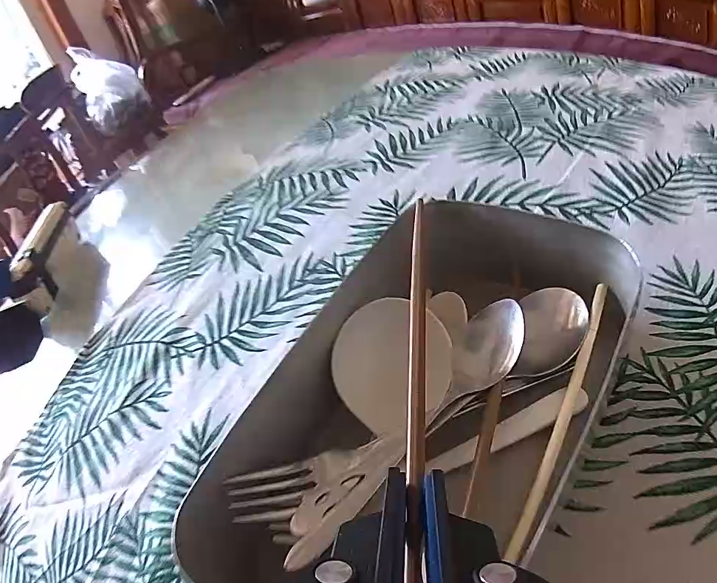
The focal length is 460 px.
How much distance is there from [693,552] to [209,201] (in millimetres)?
488

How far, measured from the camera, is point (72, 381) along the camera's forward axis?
33.7 cm

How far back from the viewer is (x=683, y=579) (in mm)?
114

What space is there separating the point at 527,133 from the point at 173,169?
468 millimetres

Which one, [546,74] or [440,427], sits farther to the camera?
[546,74]

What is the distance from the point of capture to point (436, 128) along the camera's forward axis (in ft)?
1.335

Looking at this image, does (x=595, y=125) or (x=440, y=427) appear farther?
(x=595, y=125)

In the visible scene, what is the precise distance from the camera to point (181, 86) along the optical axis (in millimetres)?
1486

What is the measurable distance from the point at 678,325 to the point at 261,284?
267mm

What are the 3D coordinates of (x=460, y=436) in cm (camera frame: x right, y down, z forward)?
(4.3, 6.1, 18.2)

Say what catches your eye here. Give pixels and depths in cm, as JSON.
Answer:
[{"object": "brown chopstick", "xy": [415, 332], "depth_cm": 15.9}, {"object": "grey metal tray", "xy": [240, 451], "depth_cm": 17.2}, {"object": "light chopstick", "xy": [565, 421], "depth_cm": 16.6}, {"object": "pale round spoon", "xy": [376, 355], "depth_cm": 20.1}]

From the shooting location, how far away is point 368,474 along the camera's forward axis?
171 mm

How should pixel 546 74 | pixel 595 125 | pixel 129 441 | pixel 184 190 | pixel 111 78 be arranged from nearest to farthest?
pixel 129 441 → pixel 595 125 → pixel 546 74 → pixel 184 190 → pixel 111 78

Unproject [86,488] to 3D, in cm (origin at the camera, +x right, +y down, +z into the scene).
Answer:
(-19.1, 12.2, 24.9)

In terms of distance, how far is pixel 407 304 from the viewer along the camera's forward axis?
20.9 cm

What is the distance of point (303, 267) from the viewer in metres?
0.318

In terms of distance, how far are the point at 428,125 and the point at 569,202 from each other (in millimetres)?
183

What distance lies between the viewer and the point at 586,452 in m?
0.162
